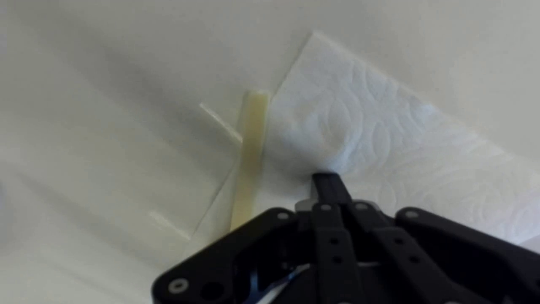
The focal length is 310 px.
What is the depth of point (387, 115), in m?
0.149
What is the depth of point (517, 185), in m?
0.170
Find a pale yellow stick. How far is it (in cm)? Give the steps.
Location: (253, 139)
Endpoints: (240, 161), (262, 163)
Size in the image = √((262 − 240)² + (163 − 161)²) = 22 px
True size ≈ 1.2 cm
Distance from the camera = focal length × true size ÷ size in the image = 310 × 1.2 ÷ 22 = 16.9 cm
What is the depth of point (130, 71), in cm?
13.7
